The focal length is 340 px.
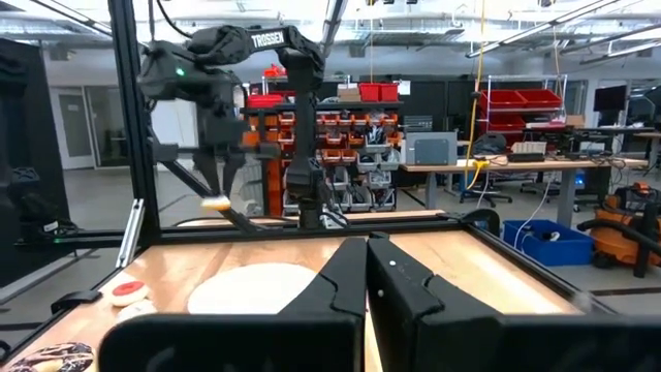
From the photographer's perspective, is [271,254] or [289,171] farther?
[289,171]

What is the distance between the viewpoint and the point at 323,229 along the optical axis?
2.557 feet

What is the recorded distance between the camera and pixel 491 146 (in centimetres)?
276.7

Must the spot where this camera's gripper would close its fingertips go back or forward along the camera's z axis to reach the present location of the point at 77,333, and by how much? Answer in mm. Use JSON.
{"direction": "forward", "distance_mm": 325}

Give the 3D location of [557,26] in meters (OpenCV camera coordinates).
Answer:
(3.165, -2.255, 4.630)

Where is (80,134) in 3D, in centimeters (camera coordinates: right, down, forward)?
(-362.1, -75.4, 475.6)

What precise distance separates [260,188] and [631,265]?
2.69 metres

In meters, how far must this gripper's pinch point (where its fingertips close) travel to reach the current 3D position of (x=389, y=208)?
2.32

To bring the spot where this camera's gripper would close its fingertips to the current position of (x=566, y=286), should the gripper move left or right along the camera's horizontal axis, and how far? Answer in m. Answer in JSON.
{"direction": "right", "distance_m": 0.347}

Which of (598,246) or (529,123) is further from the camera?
(529,123)

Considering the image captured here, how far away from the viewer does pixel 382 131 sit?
90.60 inches

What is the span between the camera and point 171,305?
49.7cm

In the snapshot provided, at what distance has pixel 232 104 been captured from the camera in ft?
1.69

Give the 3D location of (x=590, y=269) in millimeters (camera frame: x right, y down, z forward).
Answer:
(1758, 557, 2244)

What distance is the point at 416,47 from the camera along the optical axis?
4.96 m

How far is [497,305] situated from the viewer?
0.48 meters

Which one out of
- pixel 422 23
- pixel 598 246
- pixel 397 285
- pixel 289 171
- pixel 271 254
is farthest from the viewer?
pixel 422 23

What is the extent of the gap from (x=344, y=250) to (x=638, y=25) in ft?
21.73

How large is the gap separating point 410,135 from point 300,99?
1.75 meters

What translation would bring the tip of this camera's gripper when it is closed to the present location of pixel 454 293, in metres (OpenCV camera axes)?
(0.013, 0.002, -0.046)

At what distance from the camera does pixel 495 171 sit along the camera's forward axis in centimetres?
229.1

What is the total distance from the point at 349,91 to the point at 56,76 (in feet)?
15.27

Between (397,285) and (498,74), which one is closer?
(397,285)

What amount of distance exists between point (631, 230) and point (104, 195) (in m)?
4.95

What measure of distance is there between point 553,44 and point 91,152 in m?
6.94

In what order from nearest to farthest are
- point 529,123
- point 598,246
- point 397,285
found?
point 397,285, point 598,246, point 529,123

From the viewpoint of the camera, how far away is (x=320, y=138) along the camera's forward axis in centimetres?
231.1
